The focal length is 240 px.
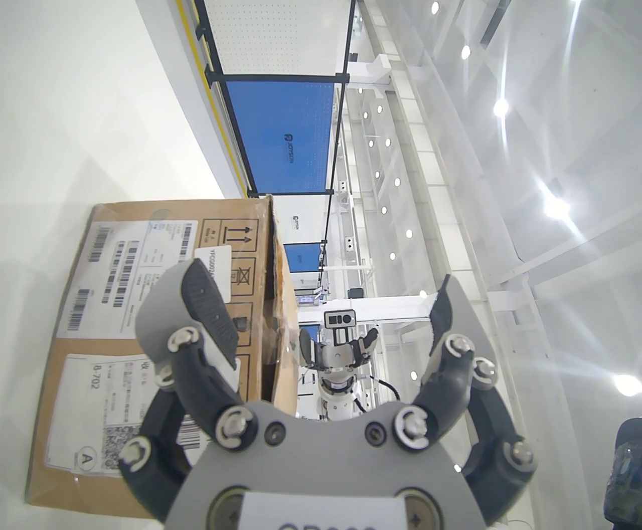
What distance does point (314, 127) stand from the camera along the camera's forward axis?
2346mm

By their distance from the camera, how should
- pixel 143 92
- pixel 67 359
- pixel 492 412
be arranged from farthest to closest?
pixel 143 92, pixel 67 359, pixel 492 412

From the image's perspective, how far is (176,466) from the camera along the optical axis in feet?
0.21

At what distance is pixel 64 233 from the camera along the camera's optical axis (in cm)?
18.3

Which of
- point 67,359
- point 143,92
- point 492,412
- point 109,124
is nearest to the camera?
point 492,412

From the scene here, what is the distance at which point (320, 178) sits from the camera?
2.97 m

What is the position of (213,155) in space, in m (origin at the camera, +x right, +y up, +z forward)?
(-0.988, 0.944, 2.034)

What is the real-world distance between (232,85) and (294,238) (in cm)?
242.1

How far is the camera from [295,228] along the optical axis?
3.87m

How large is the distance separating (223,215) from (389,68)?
8.75 meters

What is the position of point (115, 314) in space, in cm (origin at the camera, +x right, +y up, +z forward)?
(-16.4, -3.9, 17.8)

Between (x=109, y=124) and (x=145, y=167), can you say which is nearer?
(x=109, y=124)

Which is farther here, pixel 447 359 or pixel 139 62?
pixel 139 62

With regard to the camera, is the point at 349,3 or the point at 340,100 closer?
the point at 349,3

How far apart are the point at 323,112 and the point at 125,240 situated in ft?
8.05

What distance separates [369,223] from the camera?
7470 millimetres

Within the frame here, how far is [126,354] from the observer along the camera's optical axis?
6.59 inches

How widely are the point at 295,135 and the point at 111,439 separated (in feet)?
8.84

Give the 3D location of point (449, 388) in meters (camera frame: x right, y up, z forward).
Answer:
(0.037, -0.037, 0.070)

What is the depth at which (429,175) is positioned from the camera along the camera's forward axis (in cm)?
580.9

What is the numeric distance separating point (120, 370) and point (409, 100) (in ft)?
26.73

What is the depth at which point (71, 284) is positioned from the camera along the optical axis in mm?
185

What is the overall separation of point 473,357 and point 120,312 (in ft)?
0.77
